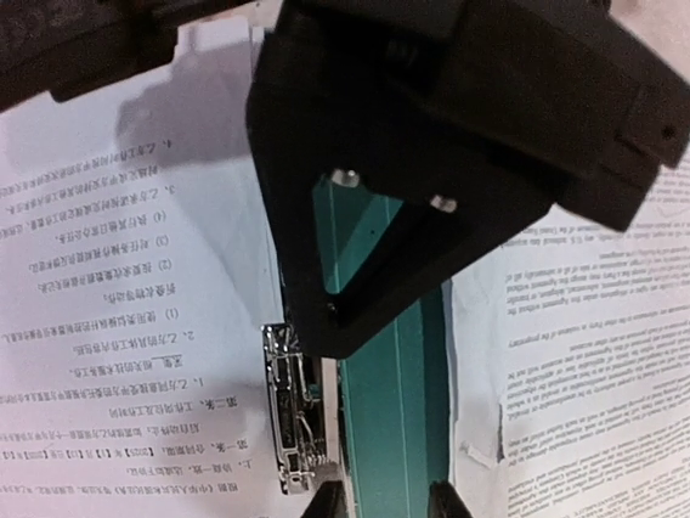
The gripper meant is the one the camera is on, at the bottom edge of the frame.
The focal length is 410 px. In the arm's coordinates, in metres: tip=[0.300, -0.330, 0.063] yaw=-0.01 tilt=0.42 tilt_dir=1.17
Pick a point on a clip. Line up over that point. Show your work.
Clip: at (292, 414)
Where the gripper would land: (357, 418)
Offset right in the image ≈ -0.025 m
Offset up in the image ≈ 0.003 m
Image right, in the arm's axes = (cos(yaw), sin(yaw)) = (cos(-0.01), sin(-0.01)) = (1.000, -0.010)
Image up, in the arm's axes = (-sin(yaw), cos(yaw)) = (0.010, 1.000)
Move = offset right × image right + offset up × image up = -0.025 × (1.000, -0.010) + 0.003 × (0.010, 1.000) = (-0.025, 0.003) m
New position = tip + move = (0.300, -0.330) + (-0.025, 0.003) = (0.275, -0.327) m
Distance to move = √((-0.025)² + 0.003²) = 0.025 m
Already lined up (within 0.02 m)? 0.025 ≥ 0.02, so no
